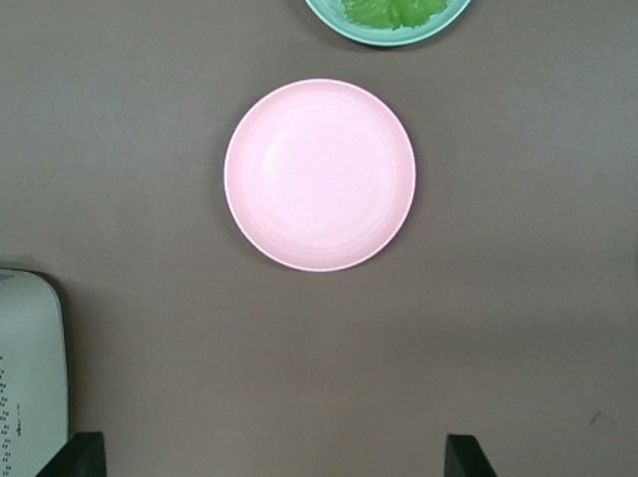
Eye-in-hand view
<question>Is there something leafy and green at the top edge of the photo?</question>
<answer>Yes, there is something leafy and green at the top edge.</answer>
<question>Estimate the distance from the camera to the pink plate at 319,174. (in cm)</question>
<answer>Roughly 62.3cm.</answer>
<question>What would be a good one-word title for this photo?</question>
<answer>Tableware</answer>
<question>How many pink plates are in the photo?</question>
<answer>There is one pink plate.</answer>
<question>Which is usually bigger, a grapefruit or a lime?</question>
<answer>A grapefruit is usually bigger than a lime.</answer>
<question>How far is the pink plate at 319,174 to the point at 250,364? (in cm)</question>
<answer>roughly 22.7cm</answer>
